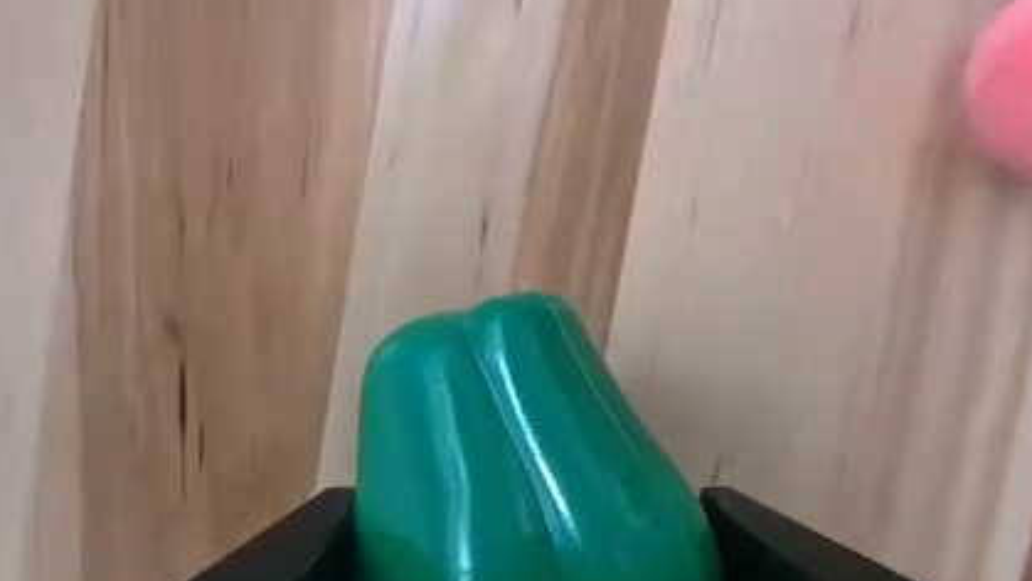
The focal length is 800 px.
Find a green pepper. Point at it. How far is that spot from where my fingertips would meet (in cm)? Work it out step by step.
Where the fingertips would meet: at (542, 531), depth ≈ 11.0 cm
Green pepper: at (538, 560), depth ≈ 8.6 cm
Forward = object depth - fingertip depth = 8.6 - 11.0 = -2.4 cm
Right of the fingertips ≈ -0.3 cm
Down from the fingertips ≈ -0.1 cm
Total distance = √(forward² + right² + down²) = √((-2.4)² + (-0.3)² + (-0.1)²) = 2.4 cm
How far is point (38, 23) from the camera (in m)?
0.120
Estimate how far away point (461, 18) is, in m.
0.127
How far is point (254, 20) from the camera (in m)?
0.123
